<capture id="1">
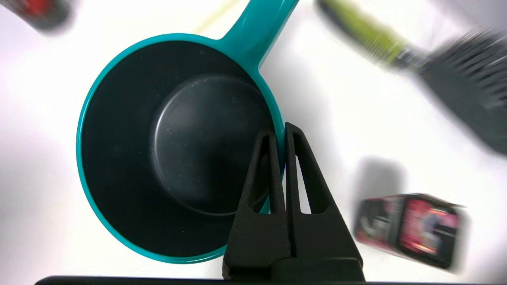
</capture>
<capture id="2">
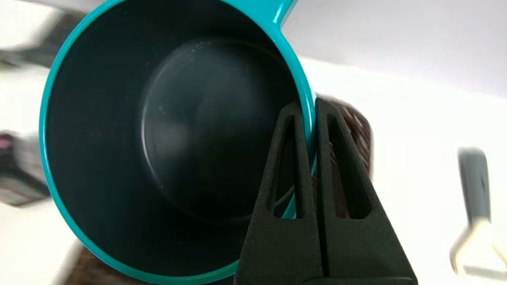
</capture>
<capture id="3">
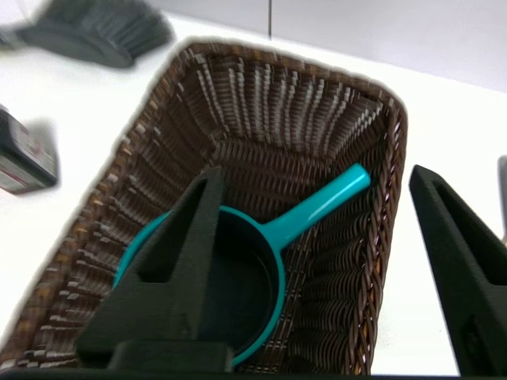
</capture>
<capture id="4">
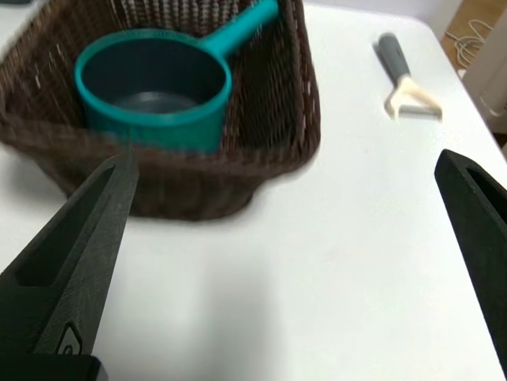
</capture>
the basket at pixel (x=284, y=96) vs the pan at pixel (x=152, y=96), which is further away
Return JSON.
{"answer": "pan"}
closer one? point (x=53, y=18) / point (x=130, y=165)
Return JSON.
{"answer": "point (x=130, y=165)"}
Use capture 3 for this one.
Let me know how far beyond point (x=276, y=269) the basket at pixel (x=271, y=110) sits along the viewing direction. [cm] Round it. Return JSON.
{"answer_cm": 10}
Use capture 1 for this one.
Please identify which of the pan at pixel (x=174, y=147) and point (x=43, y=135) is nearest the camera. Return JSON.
{"answer": "pan at pixel (x=174, y=147)"}
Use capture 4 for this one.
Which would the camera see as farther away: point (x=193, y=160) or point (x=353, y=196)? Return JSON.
{"answer": "point (x=353, y=196)"}
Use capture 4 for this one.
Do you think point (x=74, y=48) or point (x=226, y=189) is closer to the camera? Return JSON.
{"answer": "point (x=226, y=189)"}
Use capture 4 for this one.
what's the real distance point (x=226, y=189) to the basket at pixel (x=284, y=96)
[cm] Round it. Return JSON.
{"answer_cm": 9}
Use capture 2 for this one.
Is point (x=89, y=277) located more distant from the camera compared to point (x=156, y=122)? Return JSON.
{"answer": true}
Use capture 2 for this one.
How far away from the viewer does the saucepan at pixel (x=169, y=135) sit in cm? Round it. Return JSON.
{"answer_cm": 21}
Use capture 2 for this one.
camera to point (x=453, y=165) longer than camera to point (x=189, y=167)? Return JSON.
{"answer": true}
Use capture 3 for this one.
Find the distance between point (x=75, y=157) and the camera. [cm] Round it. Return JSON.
{"answer_cm": 38}
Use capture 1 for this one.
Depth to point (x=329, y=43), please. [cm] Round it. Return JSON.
{"answer_cm": 33}
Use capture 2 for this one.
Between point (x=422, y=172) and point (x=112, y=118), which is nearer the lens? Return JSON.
{"answer": "point (x=112, y=118)"}
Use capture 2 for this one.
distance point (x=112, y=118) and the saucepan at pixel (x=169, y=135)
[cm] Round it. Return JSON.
{"answer_cm": 3}
